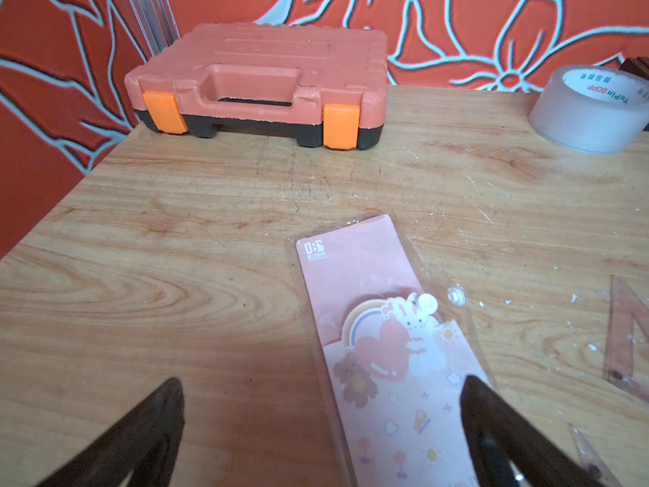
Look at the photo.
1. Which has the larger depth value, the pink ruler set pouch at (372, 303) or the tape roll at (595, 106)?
tape roll
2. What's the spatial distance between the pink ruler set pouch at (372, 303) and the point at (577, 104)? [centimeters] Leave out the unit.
29.1
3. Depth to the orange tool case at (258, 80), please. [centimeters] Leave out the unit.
28.6
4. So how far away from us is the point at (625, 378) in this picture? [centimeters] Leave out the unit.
16.0
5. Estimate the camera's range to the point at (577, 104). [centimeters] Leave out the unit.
27.1
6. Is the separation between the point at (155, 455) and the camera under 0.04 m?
no
